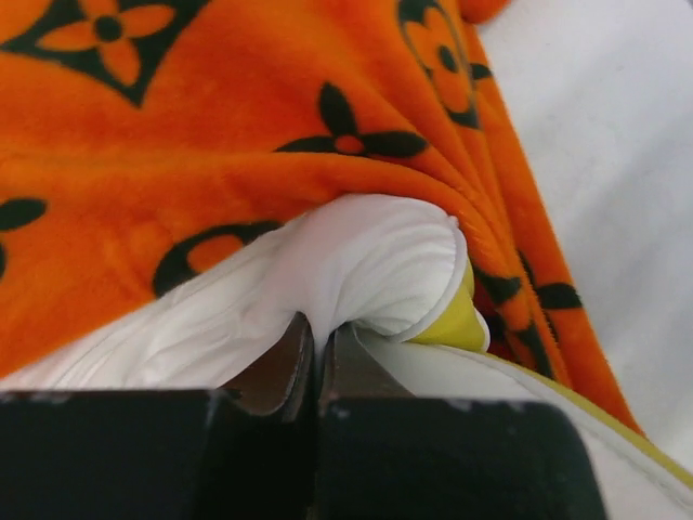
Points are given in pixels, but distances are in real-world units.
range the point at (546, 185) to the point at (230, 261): 23 centimeters.
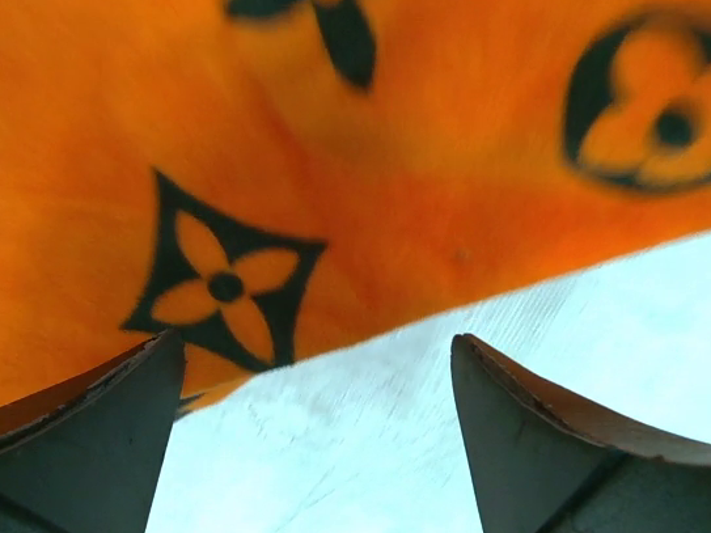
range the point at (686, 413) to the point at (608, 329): 9 centimeters.
